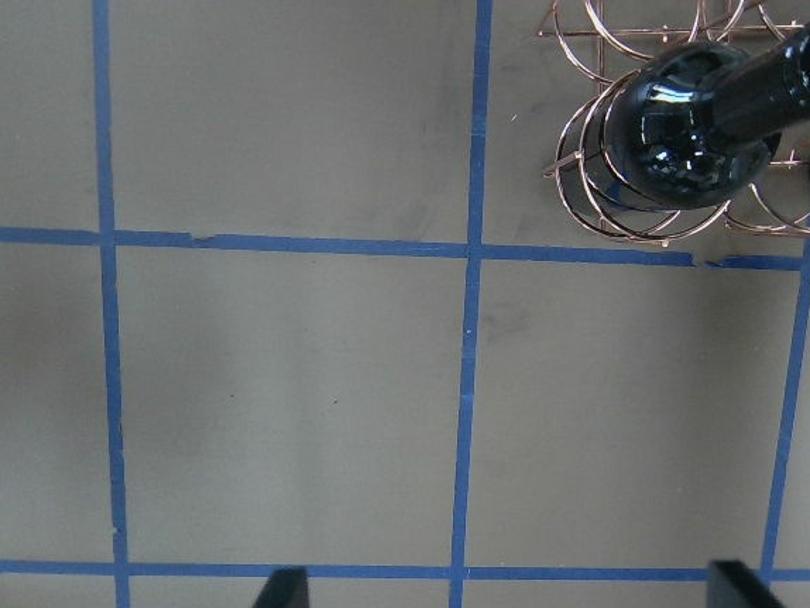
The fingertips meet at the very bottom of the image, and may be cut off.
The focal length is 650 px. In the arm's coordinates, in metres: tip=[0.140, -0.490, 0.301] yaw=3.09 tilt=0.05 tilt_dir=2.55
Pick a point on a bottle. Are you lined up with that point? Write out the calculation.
Bottle: at (692, 130)
Going straight down, the gripper lands at: (453, 370)
Error right in the picture: about 0.090 m
Error up in the picture: about 0.129 m
Picture right, in the arm's axes = (cos(yaw), sin(yaw)) = (cos(3.09), sin(3.09)) = (-0.999, 0.052)
Picture up, in the arm's axes = (-sin(yaw), cos(yaw)) = (-0.052, -0.999)
Move = error right * picture right + error up * picture up = 0.090 * (-0.999, 0.052) + 0.129 * (-0.052, -0.999) = (-0.097, -0.124) m
Goal = tip + move = (0.140, -0.490) + (-0.097, -0.124) = (0.043, -0.614) m
Distance to move = sqrt((-0.097)^2 + (-0.124)^2) = 0.157 m
Lined up (within 0.02 m)? 0.157 >= 0.02, so no
